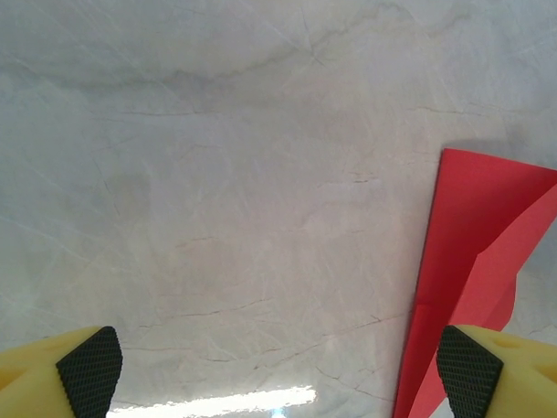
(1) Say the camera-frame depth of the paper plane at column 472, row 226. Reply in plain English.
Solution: Judging by eye, the paper plane at column 472, row 226 is 22.3 centimetres from the camera.
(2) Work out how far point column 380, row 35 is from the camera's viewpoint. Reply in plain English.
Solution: The distance from the camera to point column 380, row 35 is 20.1 centimetres.
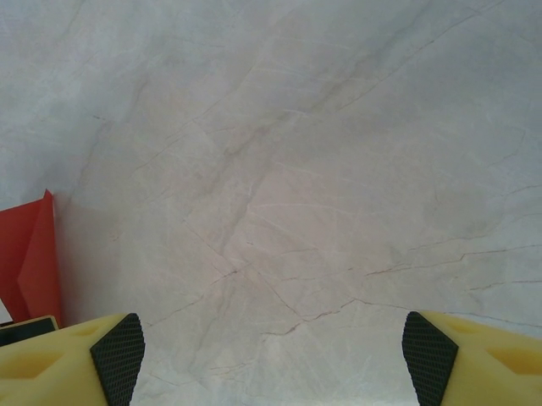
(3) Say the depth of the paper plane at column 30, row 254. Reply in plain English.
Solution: Judging by eye, the paper plane at column 30, row 254 is 30.4 centimetres from the camera.
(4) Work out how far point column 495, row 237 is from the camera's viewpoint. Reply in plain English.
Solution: The distance from the camera to point column 495, row 237 is 15.9 centimetres.
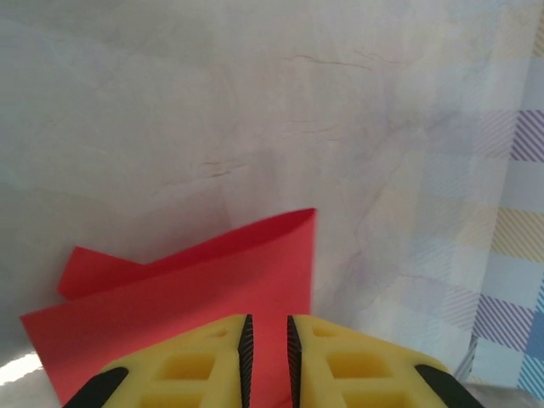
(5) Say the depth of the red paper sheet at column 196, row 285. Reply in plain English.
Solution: Judging by eye, the red paper sheet at column 196, row 285 is 11.8 centimetres from the camera.
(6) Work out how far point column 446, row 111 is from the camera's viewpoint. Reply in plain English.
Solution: The distance from the camera to point column 446, row 111 is 28.4 centimetres.
